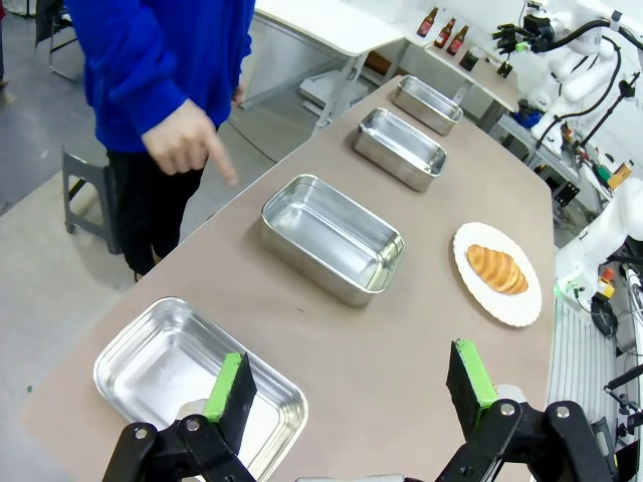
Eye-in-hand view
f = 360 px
Subtracting the depth of pixel [139, 211] from that of pixel [18, 174] gives 17 inches.
The camera's distance to pixel [355, 165] is greater than its distance to pixel [233, 218] by 7 inches.
The segment joining pixel [391, 87] and pixel [233, 218] has a length of 27 inches.
